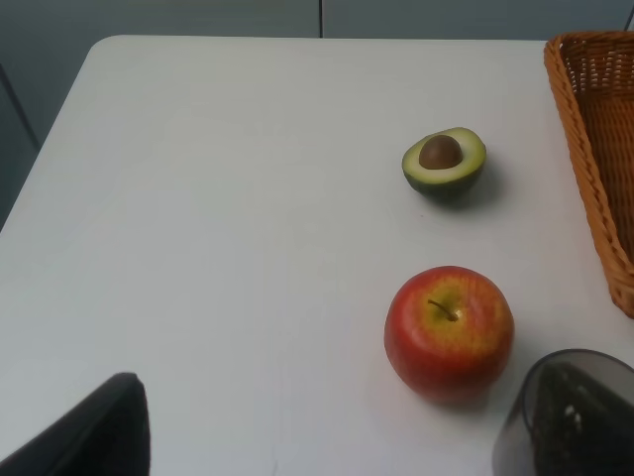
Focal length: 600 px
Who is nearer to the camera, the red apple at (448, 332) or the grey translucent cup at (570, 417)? It looks like the grey translucent cup is nearer.
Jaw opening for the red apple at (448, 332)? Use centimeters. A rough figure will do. It measures about 8 cm.
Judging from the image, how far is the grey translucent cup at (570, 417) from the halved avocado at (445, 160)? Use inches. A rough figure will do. It comes to 15 in.
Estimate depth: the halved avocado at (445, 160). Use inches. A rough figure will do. I'd estimate 19 in.
